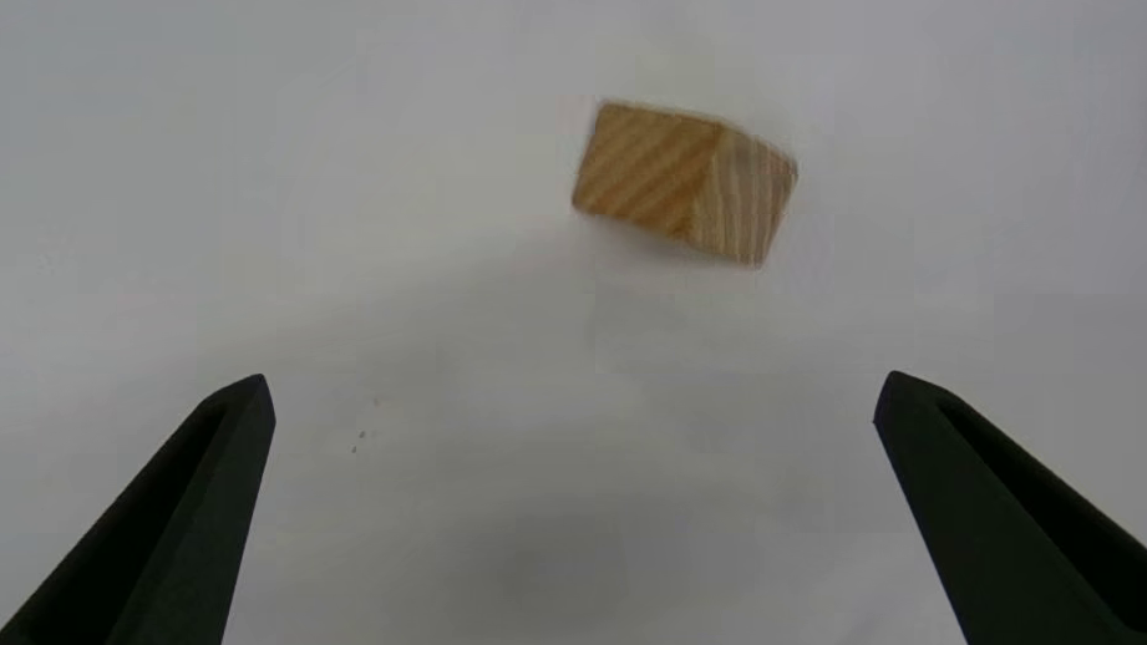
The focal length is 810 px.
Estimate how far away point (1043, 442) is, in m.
0.200
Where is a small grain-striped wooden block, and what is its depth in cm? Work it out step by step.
Position in the image: (679, 176)
Endpoints: (588, 146), (782, 209)
Size in the image = √((782 - 588)² + (209 - 146)²) = 204 px
Actual size ≈ 4.7 cm
Depth = focal length · actual size / size in the image = 810 · 4.7 / 204 = 18.7 cm
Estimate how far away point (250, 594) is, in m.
0.218
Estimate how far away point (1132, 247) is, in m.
0.189
